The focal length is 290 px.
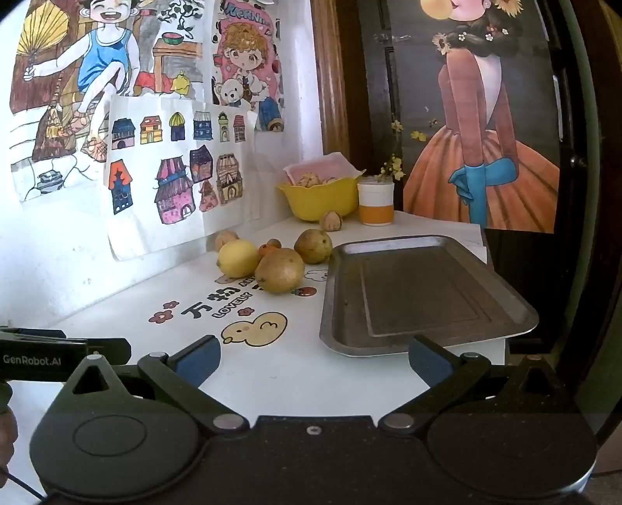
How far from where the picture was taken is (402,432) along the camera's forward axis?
0.052 metres

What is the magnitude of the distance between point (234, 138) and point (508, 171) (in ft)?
2.785

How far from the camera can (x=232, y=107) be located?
0.526 metres

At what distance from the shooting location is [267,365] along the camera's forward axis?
9.11 inches

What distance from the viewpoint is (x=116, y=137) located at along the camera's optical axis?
324mm

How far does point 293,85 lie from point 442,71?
497 millimetres

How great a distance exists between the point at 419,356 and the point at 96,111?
1.564 ft

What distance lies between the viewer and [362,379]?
0.207 m

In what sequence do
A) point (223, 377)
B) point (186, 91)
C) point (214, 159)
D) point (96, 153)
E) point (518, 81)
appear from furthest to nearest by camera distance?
point (518, 81) > point (214, 159) > point (186, 91) > point (96, 153) > point (223, 377)

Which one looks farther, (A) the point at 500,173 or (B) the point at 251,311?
(A) the point at 500,173

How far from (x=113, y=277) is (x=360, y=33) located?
1.018 metres

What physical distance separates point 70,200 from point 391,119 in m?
0.907

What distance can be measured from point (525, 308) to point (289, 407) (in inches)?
8.84

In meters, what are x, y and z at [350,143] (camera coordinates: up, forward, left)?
(0.345, 0.743, -0.099)

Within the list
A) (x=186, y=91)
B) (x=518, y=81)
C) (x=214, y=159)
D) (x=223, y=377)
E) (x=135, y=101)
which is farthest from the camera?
(x=518, y=81)

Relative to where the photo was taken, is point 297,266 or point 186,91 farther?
point 186,91

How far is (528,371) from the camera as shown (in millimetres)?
67

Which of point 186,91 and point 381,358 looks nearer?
point 381,358

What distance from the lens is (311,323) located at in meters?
0.288

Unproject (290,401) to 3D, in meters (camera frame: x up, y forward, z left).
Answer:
(-0.095, 0.192, 0.017)

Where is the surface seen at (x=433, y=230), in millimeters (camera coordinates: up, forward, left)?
(79, 568, -248)

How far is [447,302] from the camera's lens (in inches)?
11.35

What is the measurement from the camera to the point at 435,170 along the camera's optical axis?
86.6cm
